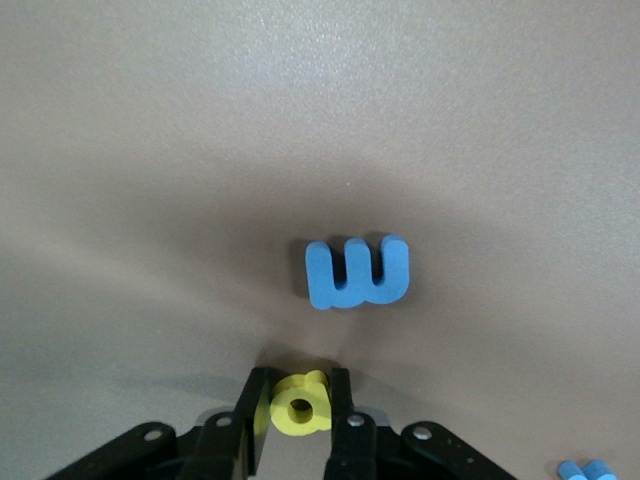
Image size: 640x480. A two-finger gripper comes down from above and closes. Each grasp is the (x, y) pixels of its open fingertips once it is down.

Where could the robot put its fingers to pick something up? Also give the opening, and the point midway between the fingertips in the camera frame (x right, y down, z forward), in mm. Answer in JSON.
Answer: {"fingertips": [[353, 207], [357, 324]], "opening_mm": 46, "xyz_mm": [12, 9, 143]}

